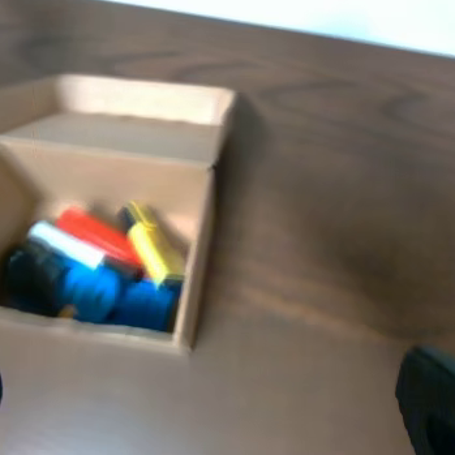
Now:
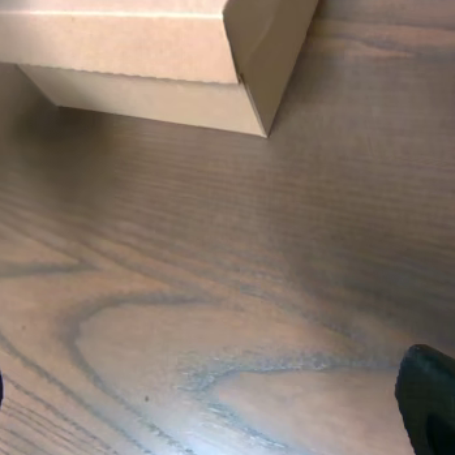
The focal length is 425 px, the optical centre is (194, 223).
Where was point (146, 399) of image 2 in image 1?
out of view
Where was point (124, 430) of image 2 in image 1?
out of view
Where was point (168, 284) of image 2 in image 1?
out of view
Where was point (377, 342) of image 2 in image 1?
out of view
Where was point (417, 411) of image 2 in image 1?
on the gripper
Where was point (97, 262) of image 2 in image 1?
out of view
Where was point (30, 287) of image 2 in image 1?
out of view
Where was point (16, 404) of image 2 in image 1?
out of view
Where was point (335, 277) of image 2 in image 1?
out of view
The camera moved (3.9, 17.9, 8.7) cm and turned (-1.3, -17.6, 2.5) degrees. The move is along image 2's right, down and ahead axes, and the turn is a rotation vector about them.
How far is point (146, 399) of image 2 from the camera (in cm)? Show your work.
In image 1: out of view, so can't triangulate
Depth by eye ≈ 24.0 cm
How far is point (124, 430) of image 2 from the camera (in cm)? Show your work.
In image 1: out of view, so can't triangulate
Depth by eye ≈ 23.8 cm
